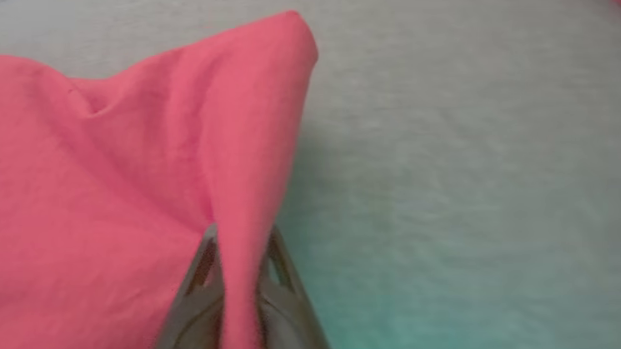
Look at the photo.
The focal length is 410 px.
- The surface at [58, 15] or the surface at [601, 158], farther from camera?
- the surface at [58, 15]
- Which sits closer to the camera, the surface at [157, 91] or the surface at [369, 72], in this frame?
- the surface at [157, 91]
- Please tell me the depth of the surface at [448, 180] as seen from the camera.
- 132 mm
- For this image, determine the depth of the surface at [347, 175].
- 135 mm
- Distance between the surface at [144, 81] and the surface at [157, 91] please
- 5 mm
